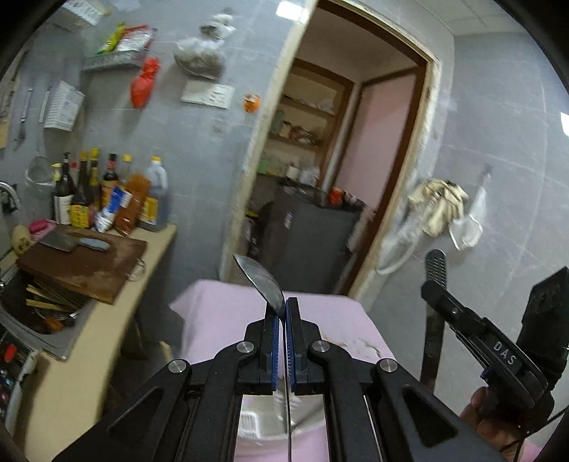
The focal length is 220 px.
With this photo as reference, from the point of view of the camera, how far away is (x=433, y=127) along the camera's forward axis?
0.77 meters

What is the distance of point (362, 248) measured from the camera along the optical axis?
3.777 ft

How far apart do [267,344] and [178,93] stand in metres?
0.82

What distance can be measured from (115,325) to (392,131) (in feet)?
5.55

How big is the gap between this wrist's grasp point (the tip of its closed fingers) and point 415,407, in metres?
0.10

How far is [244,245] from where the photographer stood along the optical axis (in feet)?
6.11

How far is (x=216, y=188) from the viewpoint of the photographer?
0.75 metres

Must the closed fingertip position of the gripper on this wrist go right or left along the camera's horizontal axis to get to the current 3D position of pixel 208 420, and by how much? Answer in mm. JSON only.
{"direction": "left", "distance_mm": 19}

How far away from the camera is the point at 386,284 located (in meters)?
1.10

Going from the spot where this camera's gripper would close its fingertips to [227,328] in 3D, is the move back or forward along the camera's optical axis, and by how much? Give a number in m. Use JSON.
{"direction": "forward", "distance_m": 0.295}

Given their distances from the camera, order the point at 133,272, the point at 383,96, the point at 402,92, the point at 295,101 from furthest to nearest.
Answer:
the point at 295,101
the point at 383,96
the point at 402,92
the point at 133,272

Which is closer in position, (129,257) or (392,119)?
(129,257)

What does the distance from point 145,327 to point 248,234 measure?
112.8 centimetres

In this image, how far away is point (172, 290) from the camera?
89.2 centimetres

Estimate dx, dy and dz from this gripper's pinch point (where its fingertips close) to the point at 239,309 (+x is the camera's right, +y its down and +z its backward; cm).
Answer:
(-9.5, 10.6, -35.5)

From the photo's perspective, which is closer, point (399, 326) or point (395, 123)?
point (399, 326)

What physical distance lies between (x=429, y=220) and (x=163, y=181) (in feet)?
3.40

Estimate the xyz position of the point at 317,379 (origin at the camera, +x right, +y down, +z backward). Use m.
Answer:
(0.012, 0.045, -0.065)

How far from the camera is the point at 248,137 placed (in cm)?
69.7

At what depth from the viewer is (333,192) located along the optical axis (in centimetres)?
140.2

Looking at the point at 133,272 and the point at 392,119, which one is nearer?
the point at 133,272

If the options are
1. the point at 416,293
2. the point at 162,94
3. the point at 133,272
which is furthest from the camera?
the point at 416,293

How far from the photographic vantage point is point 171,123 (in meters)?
0.60

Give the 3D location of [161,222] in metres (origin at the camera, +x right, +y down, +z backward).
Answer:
(-0.419, -0.090, -0.683)

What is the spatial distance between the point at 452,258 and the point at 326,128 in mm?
1788

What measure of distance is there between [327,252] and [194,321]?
1123mm

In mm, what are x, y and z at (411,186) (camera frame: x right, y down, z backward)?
(631, -297, -898)
